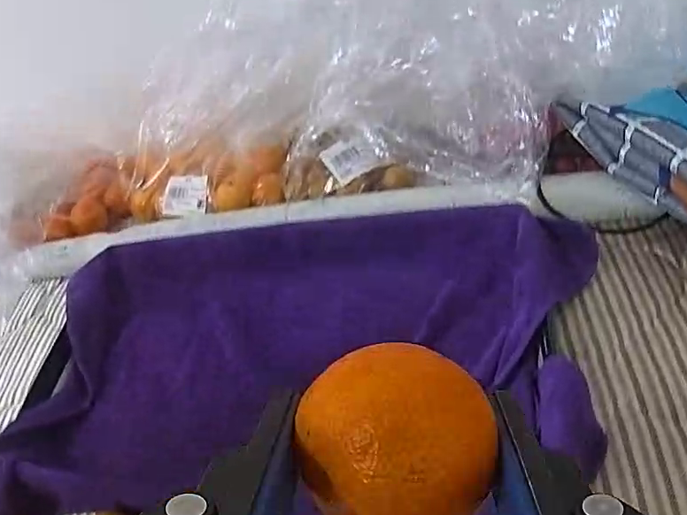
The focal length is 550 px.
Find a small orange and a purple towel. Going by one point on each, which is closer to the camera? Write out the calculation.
Small orange: at (395, 427), depth ≈ 9.4 cm
Purple towel: at (184, 332), depth ≈ 35.8 cm
Comparison: 9.4 < 35.8
Answer: small orange
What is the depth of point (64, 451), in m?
0.292
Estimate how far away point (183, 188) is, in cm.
46.3
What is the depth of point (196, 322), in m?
0.361
